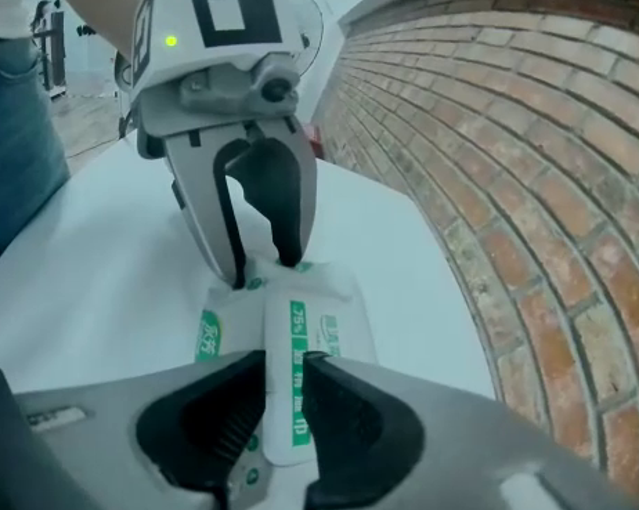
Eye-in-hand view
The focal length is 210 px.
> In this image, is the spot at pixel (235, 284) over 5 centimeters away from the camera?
Yes
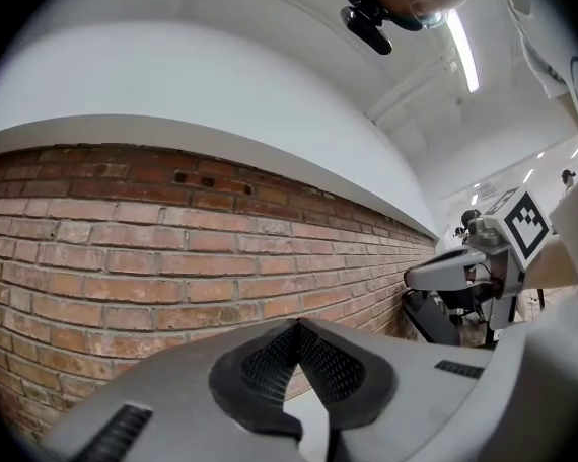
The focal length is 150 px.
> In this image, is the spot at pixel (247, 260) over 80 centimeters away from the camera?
No
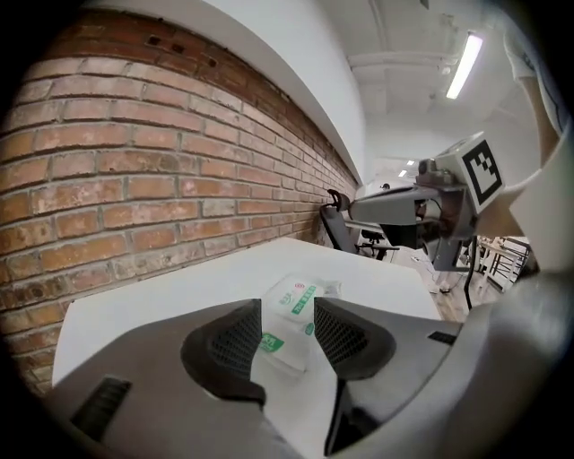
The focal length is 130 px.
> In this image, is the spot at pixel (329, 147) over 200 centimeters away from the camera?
No
